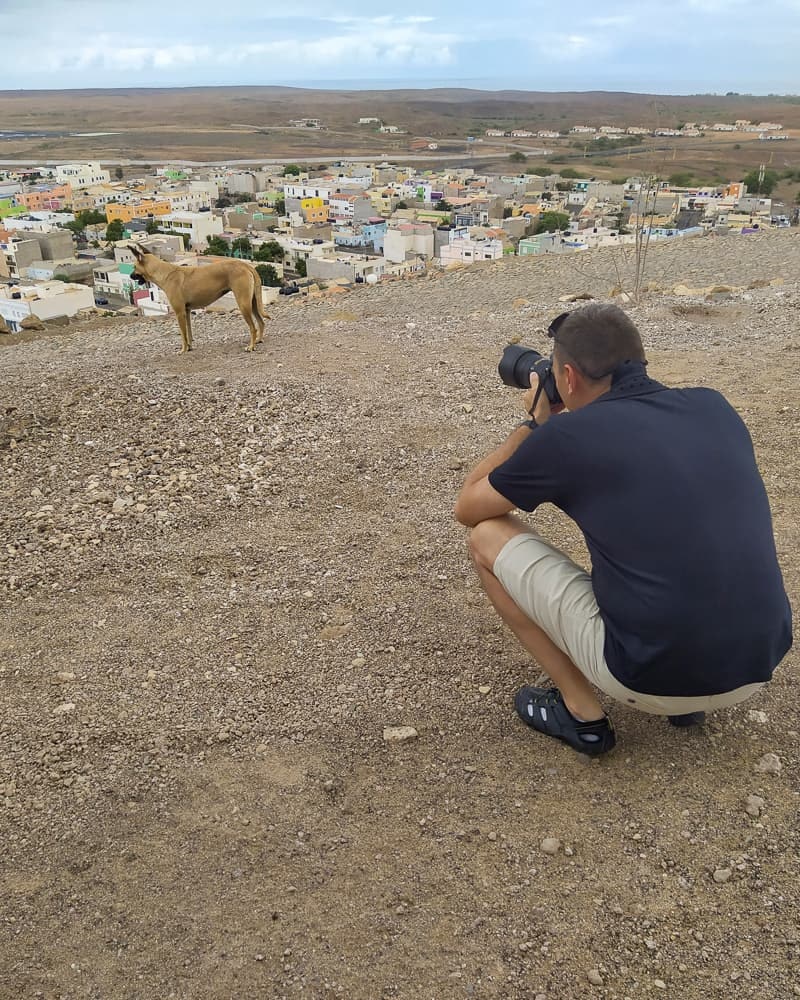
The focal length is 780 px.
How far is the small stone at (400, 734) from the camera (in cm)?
221.5
